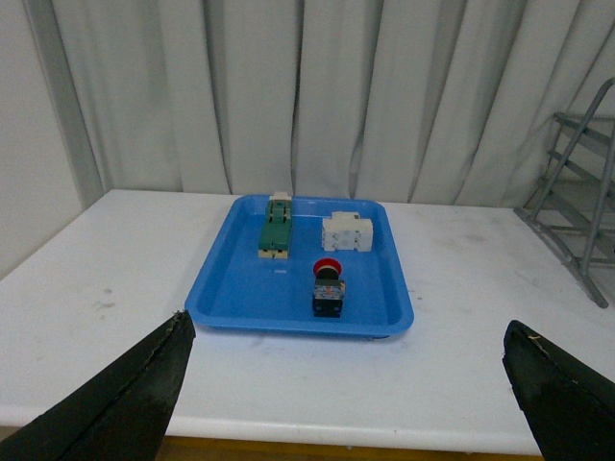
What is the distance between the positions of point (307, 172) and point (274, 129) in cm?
10.1

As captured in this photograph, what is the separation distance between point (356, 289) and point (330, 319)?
0.240 ft

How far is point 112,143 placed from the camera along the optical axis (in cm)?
69.3

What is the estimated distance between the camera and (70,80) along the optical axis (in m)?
0.63

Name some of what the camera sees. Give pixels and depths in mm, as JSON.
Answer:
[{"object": "button", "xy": [328, 286], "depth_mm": 478}]

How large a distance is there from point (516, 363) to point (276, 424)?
31.0 cm

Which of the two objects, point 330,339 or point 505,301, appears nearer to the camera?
point 330,339

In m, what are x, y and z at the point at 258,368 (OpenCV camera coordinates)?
(-0.051, 0.141, 0.409)

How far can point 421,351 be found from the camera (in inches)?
17.29

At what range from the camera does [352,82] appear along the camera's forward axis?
0.61 m

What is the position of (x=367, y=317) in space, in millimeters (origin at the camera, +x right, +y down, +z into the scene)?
(76, 101, 481)

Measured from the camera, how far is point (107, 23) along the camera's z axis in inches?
22.77

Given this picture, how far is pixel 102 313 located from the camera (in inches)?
18.61

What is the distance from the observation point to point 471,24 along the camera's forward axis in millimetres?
564

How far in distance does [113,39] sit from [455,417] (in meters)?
0.69

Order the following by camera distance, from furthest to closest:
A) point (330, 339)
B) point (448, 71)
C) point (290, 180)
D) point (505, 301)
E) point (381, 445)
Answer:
point (290, 180) → point (448, 71) → point (505, 301) → point (330, 339) → point (381, 445)

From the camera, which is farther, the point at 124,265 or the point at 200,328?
the point at 124,265

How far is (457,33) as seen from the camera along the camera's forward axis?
57.8cm
